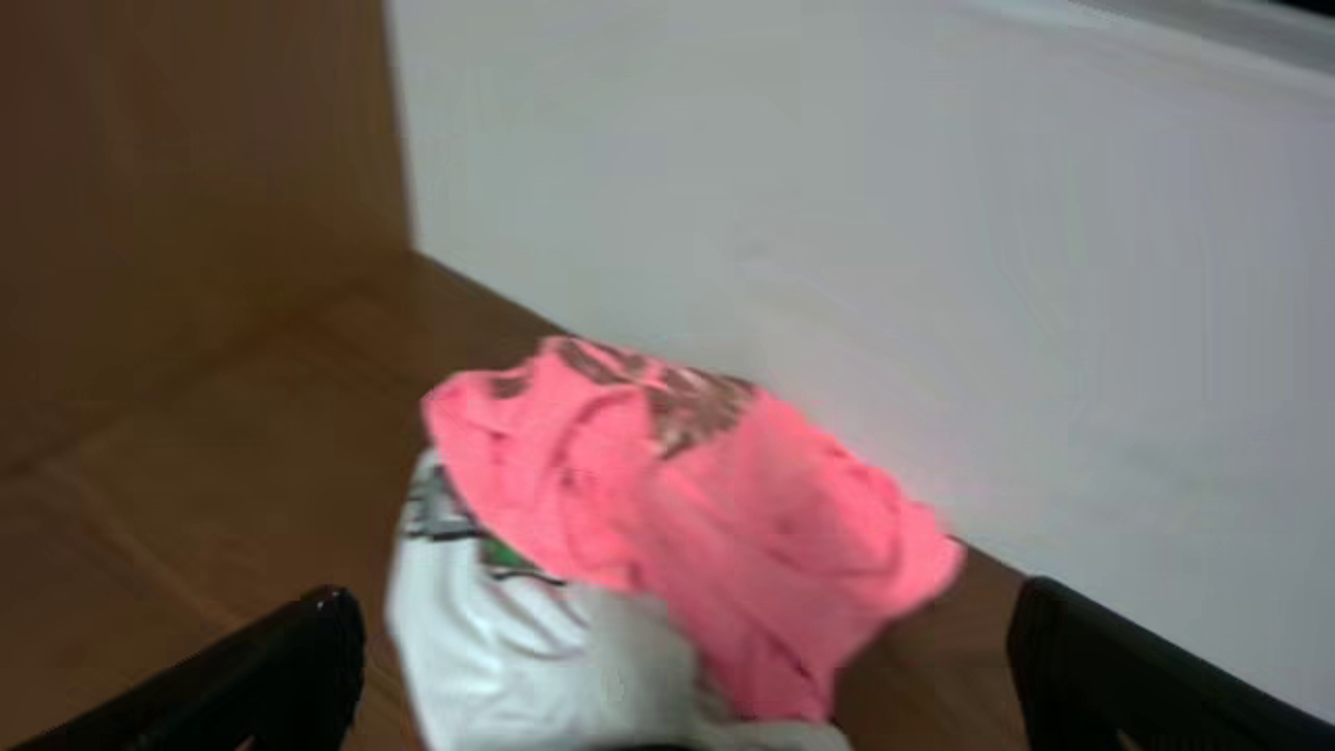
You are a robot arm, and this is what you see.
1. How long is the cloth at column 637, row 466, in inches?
~12.2 inches
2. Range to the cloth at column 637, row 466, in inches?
~18.4 inches
